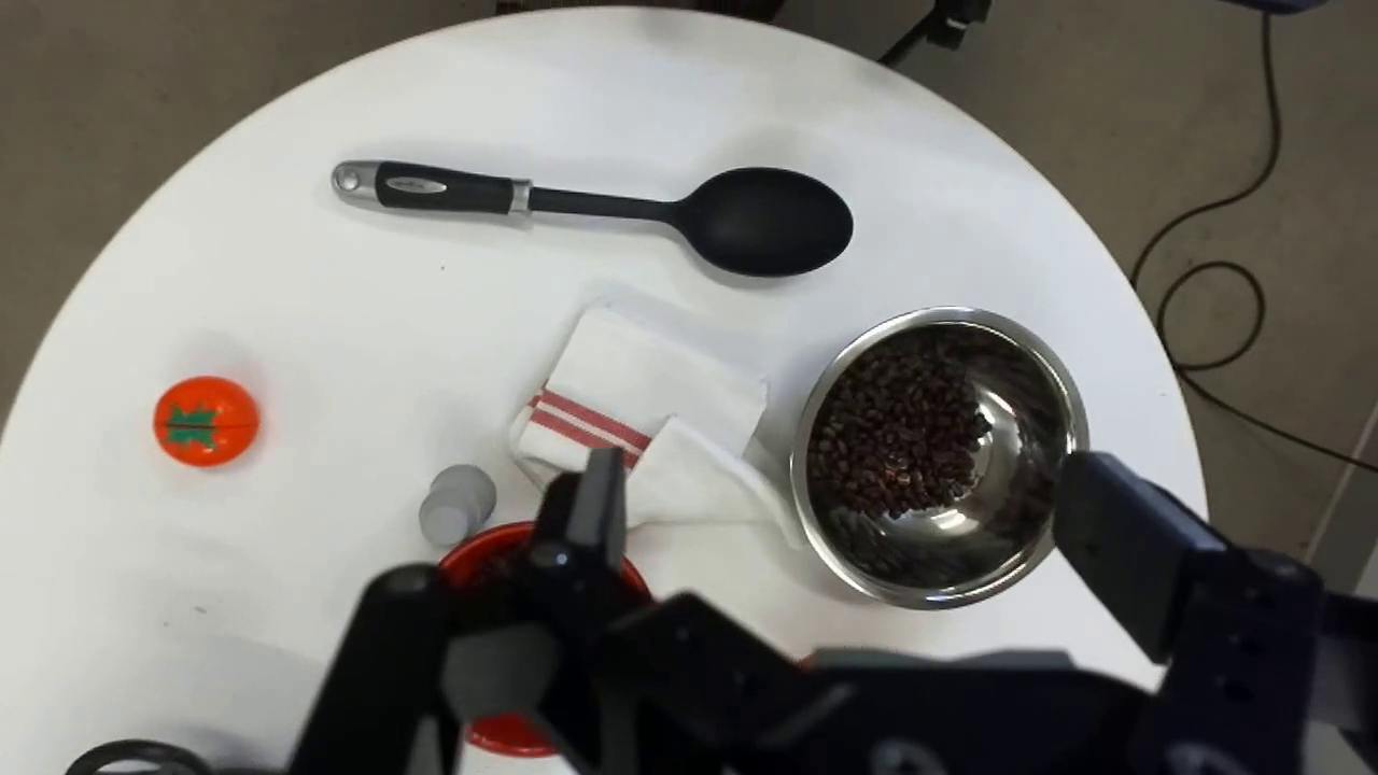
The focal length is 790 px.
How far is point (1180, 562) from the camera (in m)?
0.125
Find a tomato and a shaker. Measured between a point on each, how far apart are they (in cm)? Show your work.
Tomato: pixel (208, 422), depth ≈ 51.6 cm
Shaker: pixel (455, 503), depth ≈ 50.8 cm
Offset across the image ≈ 17.1 cm
Depth offset = 51.6 - 50.8 = 0.8 cm
Total distance = sqrt(offset across the image^2 + depth offset^2) = sqrt(17.1^2 + 0.8^2) = 17.1 cm
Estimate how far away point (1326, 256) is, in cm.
135.5
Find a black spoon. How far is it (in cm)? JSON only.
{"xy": [765, 221], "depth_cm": 52.6}
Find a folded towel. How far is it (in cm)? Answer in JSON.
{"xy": [668, 366], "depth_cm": 53.5}
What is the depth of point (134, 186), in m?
1.243
